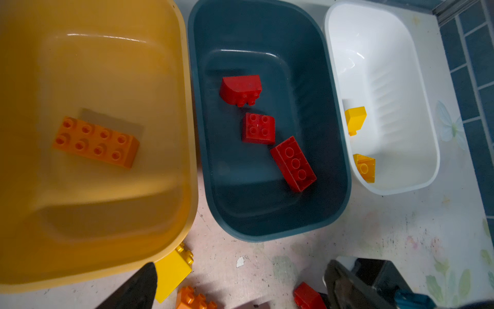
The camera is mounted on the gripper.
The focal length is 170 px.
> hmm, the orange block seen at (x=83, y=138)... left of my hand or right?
Left
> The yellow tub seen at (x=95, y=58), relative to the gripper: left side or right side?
Left
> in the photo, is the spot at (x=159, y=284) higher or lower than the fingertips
Lower
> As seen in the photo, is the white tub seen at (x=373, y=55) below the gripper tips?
No
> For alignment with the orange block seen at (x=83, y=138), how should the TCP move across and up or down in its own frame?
153 mm to the left; 35 mm up
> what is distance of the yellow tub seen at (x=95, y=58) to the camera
197 mm
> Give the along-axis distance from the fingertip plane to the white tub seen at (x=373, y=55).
269 mm
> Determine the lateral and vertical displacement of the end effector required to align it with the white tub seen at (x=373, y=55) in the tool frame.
222 mm to the right; 114 mm up
